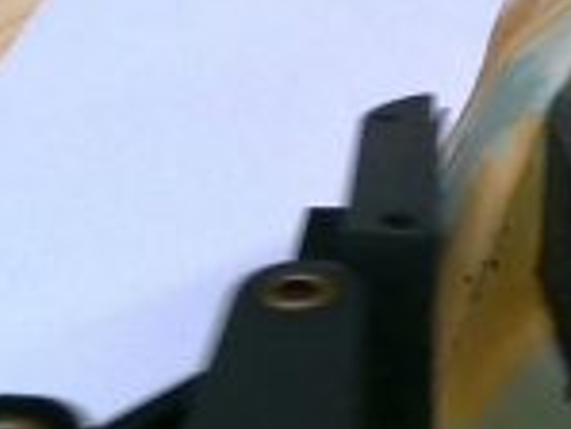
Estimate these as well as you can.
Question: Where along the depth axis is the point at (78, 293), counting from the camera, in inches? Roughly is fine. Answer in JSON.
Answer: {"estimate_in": 11}

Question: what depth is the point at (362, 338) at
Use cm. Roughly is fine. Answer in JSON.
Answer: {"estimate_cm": 7}

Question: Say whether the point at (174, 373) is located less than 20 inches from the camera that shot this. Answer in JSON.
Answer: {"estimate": true}

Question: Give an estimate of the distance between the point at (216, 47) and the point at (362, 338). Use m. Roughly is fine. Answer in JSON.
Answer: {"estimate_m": 0.27}

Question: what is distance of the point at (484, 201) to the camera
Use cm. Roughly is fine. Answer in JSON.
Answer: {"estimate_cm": 11}

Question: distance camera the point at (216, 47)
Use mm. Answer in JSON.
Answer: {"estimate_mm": 330}

